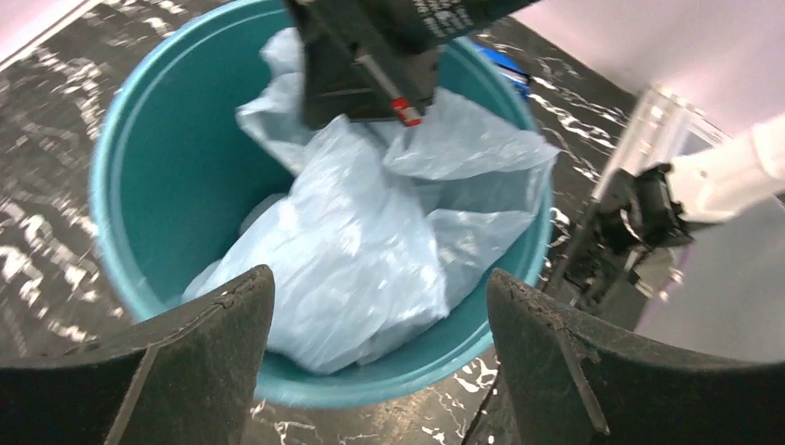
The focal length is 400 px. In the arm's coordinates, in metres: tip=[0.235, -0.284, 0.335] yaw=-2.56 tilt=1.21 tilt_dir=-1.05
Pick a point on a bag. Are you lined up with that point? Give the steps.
Bag: at (353, 250)
Where the gripper would land, going straight down: (360, 296)
Error right in the picture ~ -0.005 m
Error up in the picture ~ 0.021 m
Picture right, in the arm's axes = (cos(yaw), sin(yaw)) = (cos(-2.56), sin(-2.56)) = (-0.836, -0.549)
Picture up, in the arm's axes = (-sin(yaw), cos(yaw)) = (0.549, -0.836)
Move = error right * picture right + error up * picture up = -0.005 * (-0.836, -0.549) + 0.021 * (0.549, -0.836) = (0.016, -0.015) m
New position = tip + move = (0.235, -0.284) + (0.016, -0.015) = (0.251, -0.299) m
Length of the move = sqrt(0.016**2 + (-0.015)**2) = 0.022 m
Lined up (within 0.02 m)? 0.022 >= 0.02, so no
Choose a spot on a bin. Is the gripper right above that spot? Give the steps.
Bin: at (139, 186)
Where the gripper would land, going straight down: (360, 296)
Error right in the picture ~ -0.123 m
Error up in the picture ~ 0.059 m
Picture right, in the arm's axes = (cos(yaw), sin(yaw)) = (cos(-2.56), sin(-2.56)) = (-0.836, -0.549)
Picture up, in the arm's axes = (-sin(yaw), cos(yaw)) = (0.549, -0.836)
Move = error right * picture right + error up * picture up = -0.123 * (-0.836, -0.549) + 0.059 * (0.549, -0.836) = (0.135, 0.018) m
New position = tip + move = (0.235, -0.284) + (0.135, 0.018) = (0.370, -0.266) m
Length of the move = sqrt(0.135**2 + 0.018**2) = 0.136 m
Lined up (within 0.02 m)? 0.136 >= 0.02, so no
